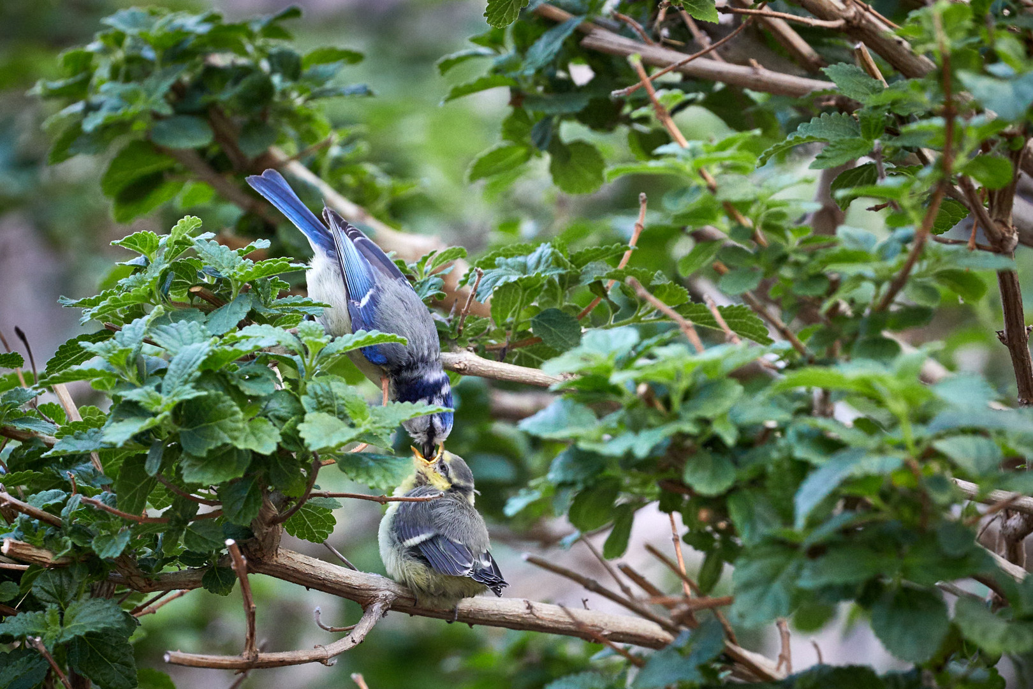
<question>Give me the depth of the thin twig at (293,655). Measure in cm. Round it. Number only.</question>
<answer>46</answer>
<question>Quick one: the thick woody branch at (409,607) or the green leaf at (838,476), which is farther out from the camera?</question>
<answer>thick woody branch</answer>
<question>Need to know the nearer one: the spot at (495,481) or the spot at (150,563).</question>
<answer>spot at (150,563)</answer>
<question>Need depth of the spot at (274,561) from the camera. Measure in cm. Round it. Number only.</question>
<answer>48</answer>
<question>What's the depth of the spot at (560,161) in this frame? Measure in cm. Round it. Number only.</question>
<answer>65</answer>
<question>Please determine how far apart the green leaf at (838,476) and the thick woody branch at (409,607) are. Measure in cm. Round it. Number only.</question>
<answer>23</answer>
<question>Straight-line distance, the thin twig at (293,655) to the spot at (495,481)? Measure in cm. Round it. Number only.</question>
<answer>33</answer>
